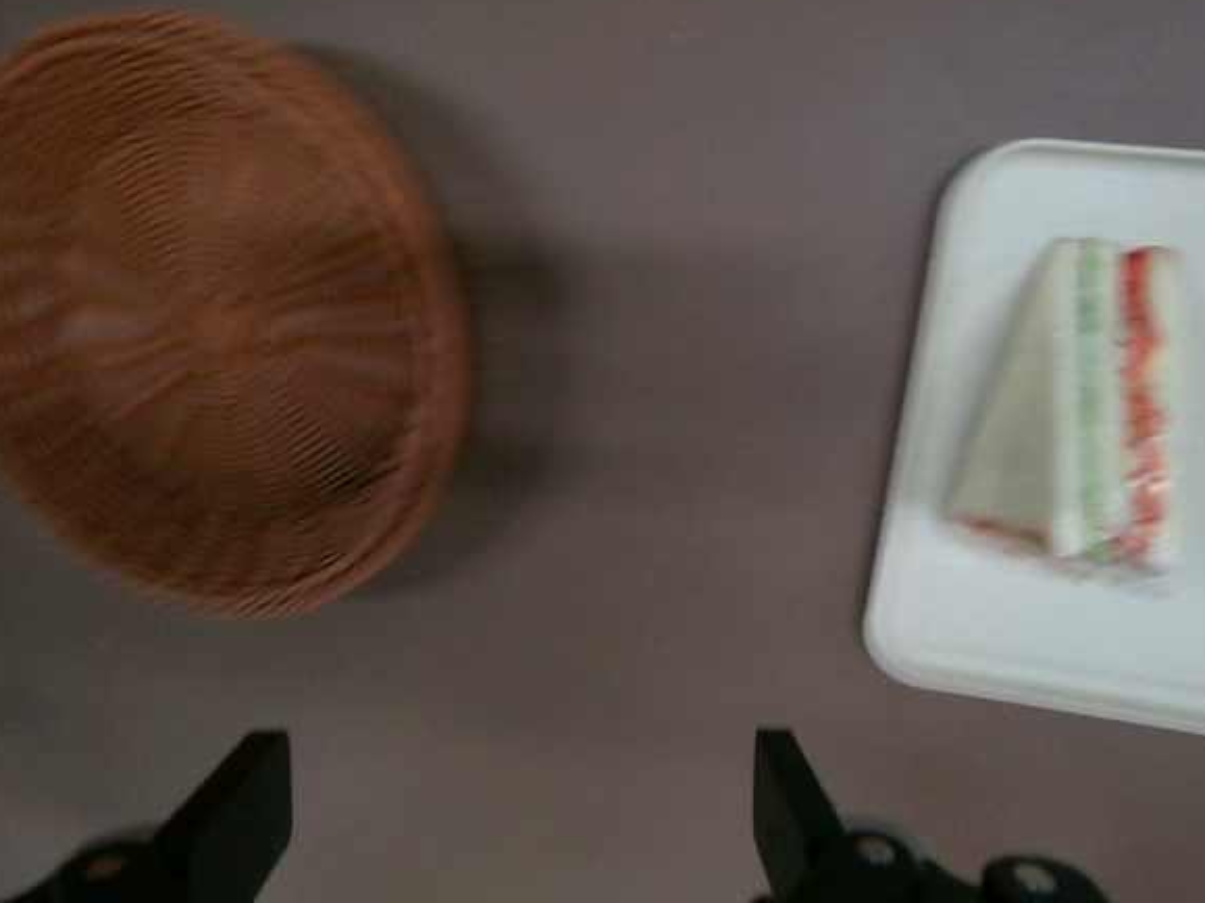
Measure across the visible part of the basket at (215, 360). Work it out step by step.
True span: about 29.0 cm
Edge pixels: (212, 19), (212, 612)
Span in the image = 612 - 19 = 593 px
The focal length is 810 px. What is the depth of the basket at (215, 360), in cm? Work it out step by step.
Depth = focal length * true span / span in the image = 810 * 29.0 / 593 = 39.6 cm
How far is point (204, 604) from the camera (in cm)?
42.7
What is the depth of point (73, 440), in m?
0.45
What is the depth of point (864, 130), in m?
0.36
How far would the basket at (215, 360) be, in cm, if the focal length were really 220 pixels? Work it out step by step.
Depth = focal length * true span / span in the image = 220 * 29.0 / 593 = 10.8 cm
